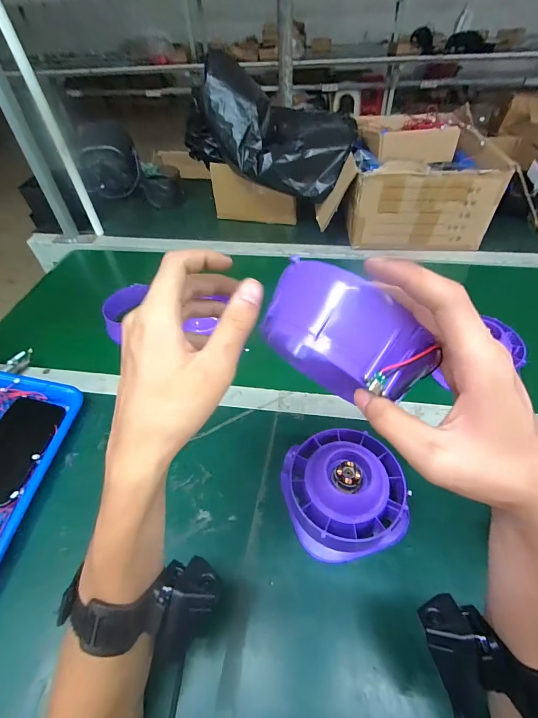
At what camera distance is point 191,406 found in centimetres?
19.6

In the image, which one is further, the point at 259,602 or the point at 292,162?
the point at 292,162

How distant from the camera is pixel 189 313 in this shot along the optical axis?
26.0cm

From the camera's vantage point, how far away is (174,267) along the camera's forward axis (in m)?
0.208

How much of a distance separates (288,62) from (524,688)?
7.938 feet

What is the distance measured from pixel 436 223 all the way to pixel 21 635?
92.9 cm

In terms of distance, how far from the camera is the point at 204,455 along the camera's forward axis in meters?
0.461

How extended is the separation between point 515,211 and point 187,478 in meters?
0.959

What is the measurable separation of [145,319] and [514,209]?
983mm

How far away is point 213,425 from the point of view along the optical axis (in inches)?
19.81

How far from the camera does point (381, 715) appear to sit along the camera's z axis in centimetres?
29.3

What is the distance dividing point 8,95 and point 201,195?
1.441 feet

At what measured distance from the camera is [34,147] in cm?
72.5

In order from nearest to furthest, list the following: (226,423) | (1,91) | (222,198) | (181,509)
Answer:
(181,509)
(226,423)
(1,91)
(222,198)

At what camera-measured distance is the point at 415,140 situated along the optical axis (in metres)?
0.752

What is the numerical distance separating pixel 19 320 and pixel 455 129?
105.8 centimetres

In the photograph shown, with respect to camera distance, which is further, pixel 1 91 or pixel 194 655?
pixel 1 91

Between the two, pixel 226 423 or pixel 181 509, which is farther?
pixel 226 423

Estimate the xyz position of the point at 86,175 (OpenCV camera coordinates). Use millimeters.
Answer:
(-497, -500, 914)

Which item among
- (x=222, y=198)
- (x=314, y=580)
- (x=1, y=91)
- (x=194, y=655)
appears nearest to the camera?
(x=194, y=655)

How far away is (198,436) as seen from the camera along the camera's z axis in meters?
0.481

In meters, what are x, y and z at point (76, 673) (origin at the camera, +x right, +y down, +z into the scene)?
(-0.134, 0.219, 0.234)

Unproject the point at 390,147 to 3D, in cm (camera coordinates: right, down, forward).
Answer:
(27.6, -48.1, 76.1)
